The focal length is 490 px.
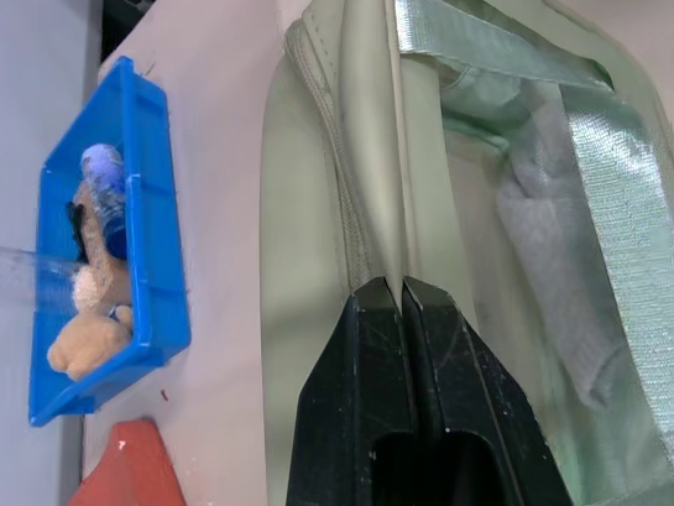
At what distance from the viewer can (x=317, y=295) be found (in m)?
0.120

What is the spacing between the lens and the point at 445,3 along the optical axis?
0.148 meters

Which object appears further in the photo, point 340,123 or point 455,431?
point 340,123

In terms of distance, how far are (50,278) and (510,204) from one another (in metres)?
0.497

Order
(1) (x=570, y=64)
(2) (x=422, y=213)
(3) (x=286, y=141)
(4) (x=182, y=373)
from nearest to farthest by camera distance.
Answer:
(2) (x=422, y=213) < (3) (x=286, y=141) < (1) (x=570, y=64) < (4) (x=182, y=373)

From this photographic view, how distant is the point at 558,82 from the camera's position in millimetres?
164

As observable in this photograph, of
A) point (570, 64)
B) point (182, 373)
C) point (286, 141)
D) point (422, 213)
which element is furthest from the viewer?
point (182, 373)

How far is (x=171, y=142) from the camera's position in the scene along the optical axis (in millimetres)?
554

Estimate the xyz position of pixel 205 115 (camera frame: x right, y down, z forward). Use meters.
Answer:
(-0.137, -0.144, 0.516)

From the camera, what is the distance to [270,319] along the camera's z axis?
0.127 meters

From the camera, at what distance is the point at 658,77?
233 millimetres

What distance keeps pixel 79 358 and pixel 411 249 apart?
0.463 metres

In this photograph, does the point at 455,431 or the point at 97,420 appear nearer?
the point at 455,431

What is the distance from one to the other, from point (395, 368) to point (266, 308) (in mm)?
67

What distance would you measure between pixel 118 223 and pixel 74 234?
129 millimetres

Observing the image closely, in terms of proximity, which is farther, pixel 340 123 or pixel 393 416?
pixel 340 123

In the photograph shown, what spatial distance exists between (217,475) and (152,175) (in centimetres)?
30.0

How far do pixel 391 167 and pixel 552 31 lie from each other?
0.116 m

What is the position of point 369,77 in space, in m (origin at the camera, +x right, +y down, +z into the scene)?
(0.007, -0.040, 0.110)

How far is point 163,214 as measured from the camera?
0.488 m

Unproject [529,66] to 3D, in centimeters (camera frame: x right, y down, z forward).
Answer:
(6.3, -6.1, 15.8)

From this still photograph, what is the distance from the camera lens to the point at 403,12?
0.399 feet

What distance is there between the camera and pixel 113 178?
551 millimetres
